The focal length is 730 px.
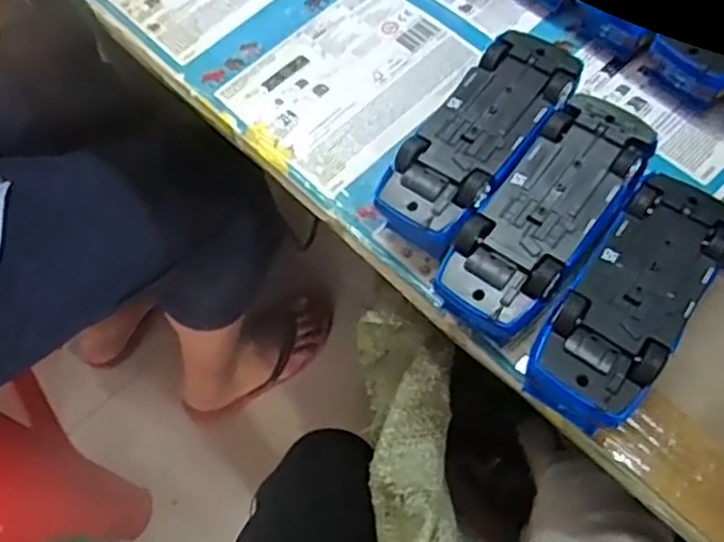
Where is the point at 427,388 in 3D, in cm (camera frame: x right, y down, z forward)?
(4.0, 7.2, 44.9)

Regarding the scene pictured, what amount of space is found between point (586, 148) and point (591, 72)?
0.325 ft

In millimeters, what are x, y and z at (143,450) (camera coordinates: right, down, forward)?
(-326, 269, 1093)

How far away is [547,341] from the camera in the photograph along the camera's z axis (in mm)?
319

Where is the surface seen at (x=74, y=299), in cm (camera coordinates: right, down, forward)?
(-24.8, 2.4, 63.0)

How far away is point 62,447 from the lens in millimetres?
901

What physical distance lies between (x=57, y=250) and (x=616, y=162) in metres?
0.443

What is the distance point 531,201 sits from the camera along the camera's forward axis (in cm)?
35.6

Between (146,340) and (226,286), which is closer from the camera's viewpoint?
(226,286)

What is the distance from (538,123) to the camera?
1.225ft

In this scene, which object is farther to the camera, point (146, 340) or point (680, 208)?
point (146, 340)

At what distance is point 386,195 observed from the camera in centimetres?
37.2

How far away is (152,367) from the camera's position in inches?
45.12

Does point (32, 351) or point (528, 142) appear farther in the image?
point (32, 351)

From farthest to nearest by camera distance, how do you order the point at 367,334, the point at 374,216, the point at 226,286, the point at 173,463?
the point at 173,463, the point at 226,286, the point at 367,334, the point at 374,216

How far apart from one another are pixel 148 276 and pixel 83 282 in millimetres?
72

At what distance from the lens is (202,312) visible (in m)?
0.785

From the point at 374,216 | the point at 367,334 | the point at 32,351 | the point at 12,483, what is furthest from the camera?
the point at 12,483

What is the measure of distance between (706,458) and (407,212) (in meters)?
0.181

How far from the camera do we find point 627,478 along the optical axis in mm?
342

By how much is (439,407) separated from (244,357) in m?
0.676

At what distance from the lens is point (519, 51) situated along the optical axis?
0.393 m

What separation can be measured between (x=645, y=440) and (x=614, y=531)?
0.084 metres
